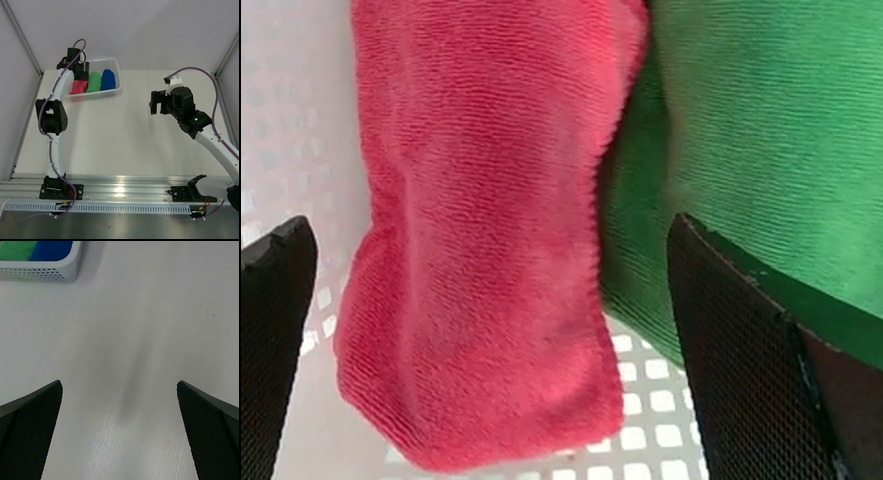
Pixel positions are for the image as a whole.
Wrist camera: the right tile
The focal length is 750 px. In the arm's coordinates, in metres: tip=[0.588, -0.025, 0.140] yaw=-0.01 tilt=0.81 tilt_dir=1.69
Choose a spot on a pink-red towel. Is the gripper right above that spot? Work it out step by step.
Pink-red towel: at (492, 138)
Where the gripper would land: (515, 186)
Error right in the image ≈ -0.006 m
Error up in the image ≈ 0.013 m
Image right, in the arm's axes = (cos(yaw), sin(yaw)) = (cos(-0.01), sin(-0.01)) = (1.000, -0.010)
Image up, in the arm's axes = (-sin(yaw), cos(yaw)) = (0.010, 1.000)
Move = error right * image right + error up * image up = -0.006 * (1.000, -0.010) + 0.013 * (0.010, 1.000) = (-0.006, 0.013) m
Goal = tip + move = (0.588, -0.025) + (-0.006, 0.013) = (0.582, -0.012) m
Length of the move = sqrt((-0.006)^2 + 0.013^2) = 0.014 m
Lined up (within 0.02 m)? 0.014 < 0.02, so yes
